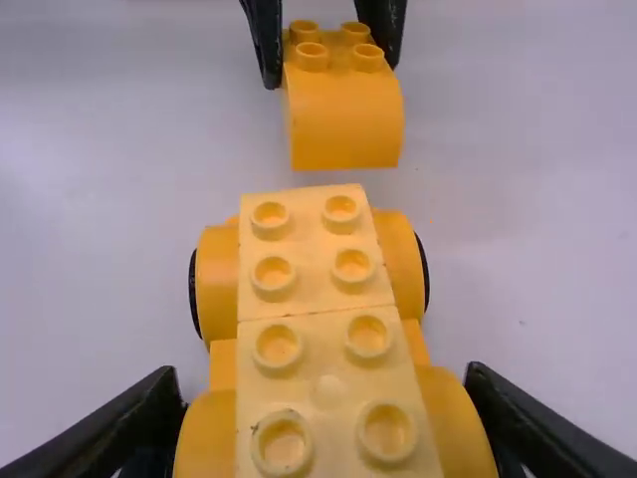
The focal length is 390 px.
(1) Fingertips to the yellow block seen at column 343, row 115, what's the distance? Answer in a sentence.
Solution: From the fingertips, the distance to the yellow block seen at column 343, row 115 comes to 2.8 inches.
(2) Which horizontal and vertical shift centers the end effector on the yellow build seen at column 325, row 385? Answer in a sentence.
Solution: Lining up the fingers on the yellow build seen at column 325, row 385 means moving them 0.0 inches to the right and 0.8 inches up.
